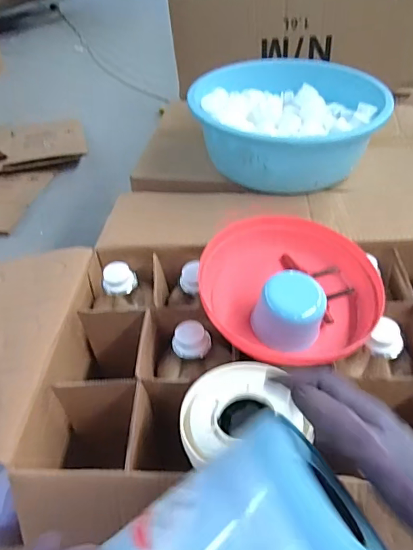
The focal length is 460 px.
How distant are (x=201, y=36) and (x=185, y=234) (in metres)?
0.56

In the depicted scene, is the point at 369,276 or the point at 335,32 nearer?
the point at 369,276

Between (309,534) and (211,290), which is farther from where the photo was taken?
(211,290)

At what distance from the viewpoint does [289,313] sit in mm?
541

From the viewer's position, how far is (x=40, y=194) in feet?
6.02

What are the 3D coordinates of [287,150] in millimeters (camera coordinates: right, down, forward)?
(133, -205, 758)

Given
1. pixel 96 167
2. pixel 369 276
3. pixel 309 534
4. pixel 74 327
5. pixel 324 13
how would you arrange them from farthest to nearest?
pixel 96 167 > pixel 324 13 > pixel 74 327 > pixel 369 276 > pixel 309 534

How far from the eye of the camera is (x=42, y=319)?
2.043ft

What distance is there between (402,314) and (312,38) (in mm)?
714

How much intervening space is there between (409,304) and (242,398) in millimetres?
285

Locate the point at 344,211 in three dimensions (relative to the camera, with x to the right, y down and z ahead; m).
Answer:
(0.231, -0.106, 0.769)

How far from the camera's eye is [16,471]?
1.605 ft

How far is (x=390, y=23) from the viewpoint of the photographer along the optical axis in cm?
100.1

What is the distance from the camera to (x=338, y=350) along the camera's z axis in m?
0.56

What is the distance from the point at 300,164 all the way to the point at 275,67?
259mm

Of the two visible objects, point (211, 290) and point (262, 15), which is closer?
point (211, 290)

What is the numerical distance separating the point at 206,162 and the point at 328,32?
0.43 metres

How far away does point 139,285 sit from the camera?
702 mm

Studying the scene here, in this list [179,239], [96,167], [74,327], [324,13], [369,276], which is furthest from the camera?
[96,167]

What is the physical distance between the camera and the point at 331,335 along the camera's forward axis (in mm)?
571

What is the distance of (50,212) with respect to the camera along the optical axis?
1.75m

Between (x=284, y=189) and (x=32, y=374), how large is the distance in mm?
505

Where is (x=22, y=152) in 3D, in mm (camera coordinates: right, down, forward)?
(-806, -537, 2025)
